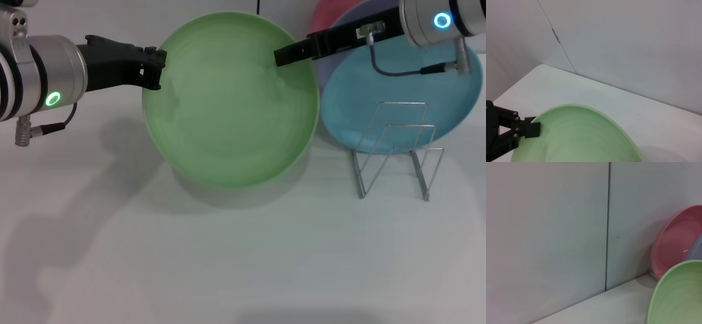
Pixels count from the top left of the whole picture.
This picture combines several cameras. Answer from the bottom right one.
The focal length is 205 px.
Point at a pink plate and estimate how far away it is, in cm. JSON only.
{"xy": [674, 243], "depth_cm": 47.8}
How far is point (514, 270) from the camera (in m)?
0.342
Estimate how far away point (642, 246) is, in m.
0.490
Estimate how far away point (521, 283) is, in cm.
36.2
